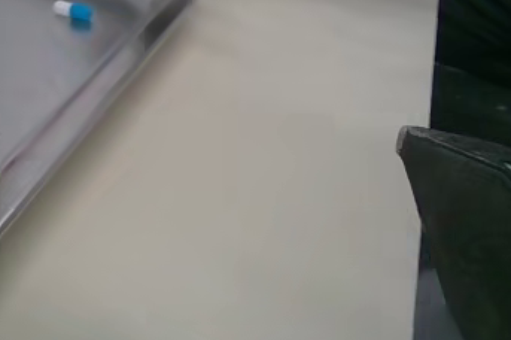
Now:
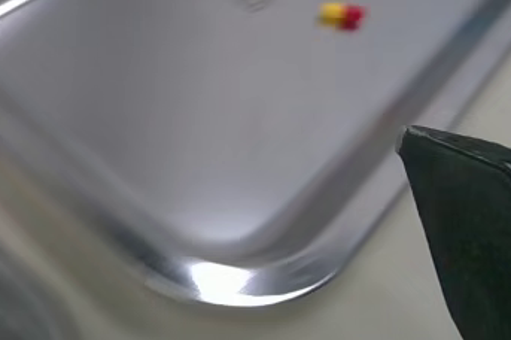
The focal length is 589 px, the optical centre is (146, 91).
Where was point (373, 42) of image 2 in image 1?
out of view
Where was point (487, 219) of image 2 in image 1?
on the gripper
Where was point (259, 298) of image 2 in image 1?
out of view
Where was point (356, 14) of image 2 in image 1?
out of view
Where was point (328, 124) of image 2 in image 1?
out of view
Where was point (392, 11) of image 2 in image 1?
[21, 72]
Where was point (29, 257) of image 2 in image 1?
out of view
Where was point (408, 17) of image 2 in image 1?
[38, 75]
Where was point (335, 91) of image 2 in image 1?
out of view
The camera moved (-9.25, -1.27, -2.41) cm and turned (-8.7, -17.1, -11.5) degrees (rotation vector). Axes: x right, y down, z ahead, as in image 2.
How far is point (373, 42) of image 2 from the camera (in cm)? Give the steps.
Same point in image 1: out of view, so can't triangulate
Estimated depth: about 27.4 cm
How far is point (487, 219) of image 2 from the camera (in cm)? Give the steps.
Same point in image 1: it moves with the camera, so can't triangulate
Estimated depth: about 7.7 cm
